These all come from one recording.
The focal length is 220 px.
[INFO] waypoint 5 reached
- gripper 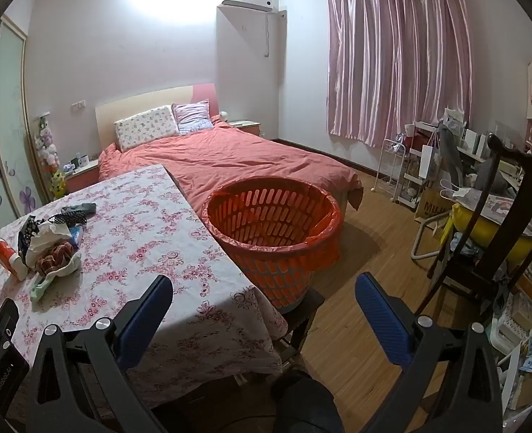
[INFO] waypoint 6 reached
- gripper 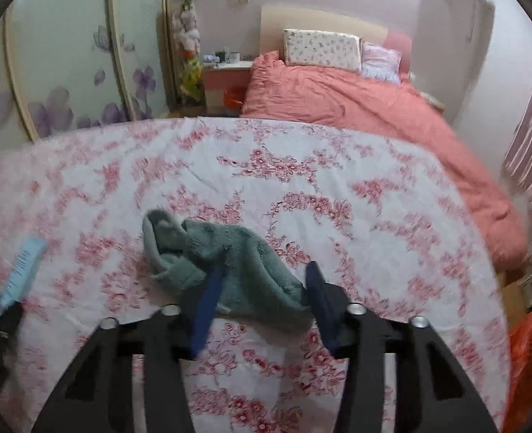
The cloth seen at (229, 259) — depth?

roughly 11.0 centimetres

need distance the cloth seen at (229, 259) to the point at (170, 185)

roughly 10.1 centimetres

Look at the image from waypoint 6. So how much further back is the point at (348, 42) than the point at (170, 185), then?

roughly 114.1 centimetres

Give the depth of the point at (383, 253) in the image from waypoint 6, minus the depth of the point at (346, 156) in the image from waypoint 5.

-242.7 centimetres

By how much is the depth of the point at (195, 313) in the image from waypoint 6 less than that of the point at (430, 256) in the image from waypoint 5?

101.2 centimetres

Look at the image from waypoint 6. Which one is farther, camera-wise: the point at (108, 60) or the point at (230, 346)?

the point at (108, 60)

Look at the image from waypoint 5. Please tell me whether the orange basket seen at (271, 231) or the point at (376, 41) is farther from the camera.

the point at (376, 41)

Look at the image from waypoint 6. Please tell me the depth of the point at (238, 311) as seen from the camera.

roughly 10.9 centimetres

